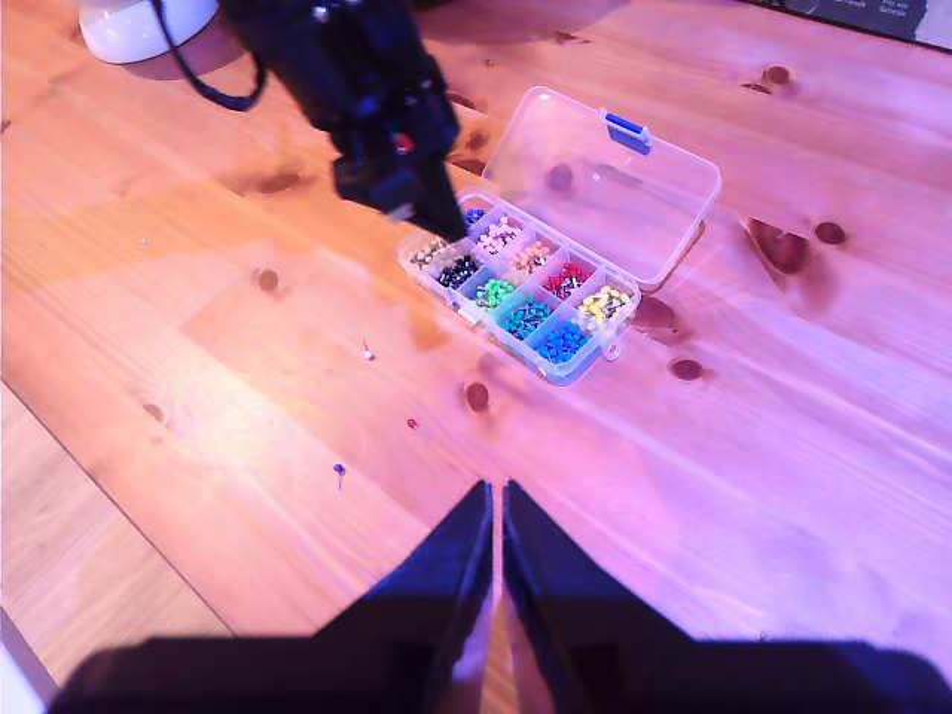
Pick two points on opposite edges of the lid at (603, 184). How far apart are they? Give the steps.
Real size: about 12.3 cm
Edge pixels: (506, 132), (694, 234)
Apparent size = sqrt((694 - 506)^2 + (234 - 132)^2) = 214 px
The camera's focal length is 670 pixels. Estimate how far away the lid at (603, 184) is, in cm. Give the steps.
Depth = focal length * real size / apparent size = 670 * 12.3 / 214 = 38.5 cm
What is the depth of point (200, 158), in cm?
48.1
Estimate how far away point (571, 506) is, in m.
0.297
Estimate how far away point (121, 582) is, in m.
0.318
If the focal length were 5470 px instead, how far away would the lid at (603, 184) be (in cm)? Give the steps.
Depth = focal length * real size / apparent size = 5470 * 12.3 / 214 = 314.4 cm
